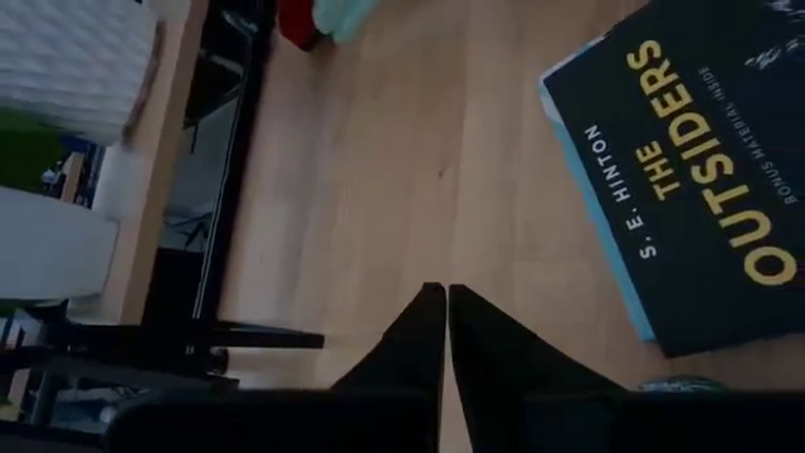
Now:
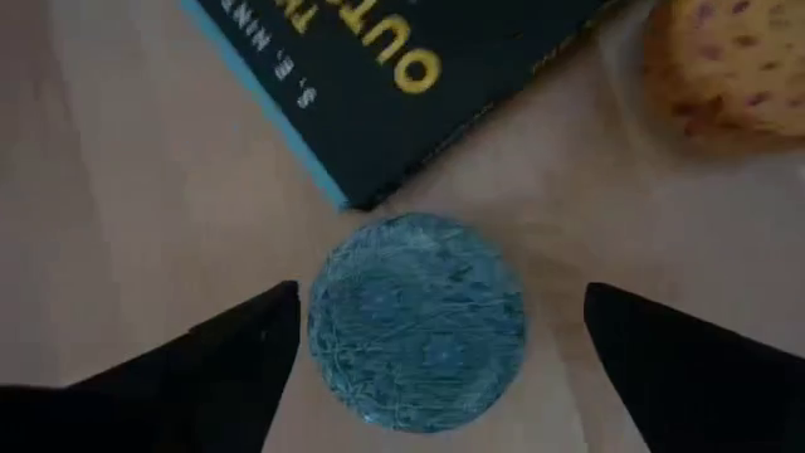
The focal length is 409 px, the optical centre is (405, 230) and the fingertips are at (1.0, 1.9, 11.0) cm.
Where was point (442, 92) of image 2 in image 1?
[792, 295]
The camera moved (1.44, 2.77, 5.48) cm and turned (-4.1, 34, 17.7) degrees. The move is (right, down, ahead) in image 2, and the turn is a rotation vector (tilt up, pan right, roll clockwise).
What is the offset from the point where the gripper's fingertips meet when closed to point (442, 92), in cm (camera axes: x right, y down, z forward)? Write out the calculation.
Same point in image 1: (792, 295)
Lens distortion: small
Corrected for the turn = (792, 295) rotated by (4.1, -34, -17.7) degrees = (472, 195)
Disparity in y = 195 - 92 = 103 px
Pixels from centre = 195 - 230 = -35 px
Depth = (focal length * move down - pixels from centre * move ahead) / disparity = (409 * 2.77 - (-35) * 5.48) / 103 = (1132.93 - (-191.8)) / 103 = 1324.73 / 103 = 12.9 cm
Right of the camera = (x - centre x) * depth / focal length = (442 - 405) * 12.9 / 409 = 1.2 cm
Down from the camera = (y - centre y) * depth / focal length = (92 - 230) * 12.9 / 409 = -4.4 cm
From the fingertips = (right, down, depth) - fingertips = (1.2, -4.4, 12.9) - (1.0, 1.9, 11.0) = (0.2, -6.3, 1.9) cm
Between the fingers? no
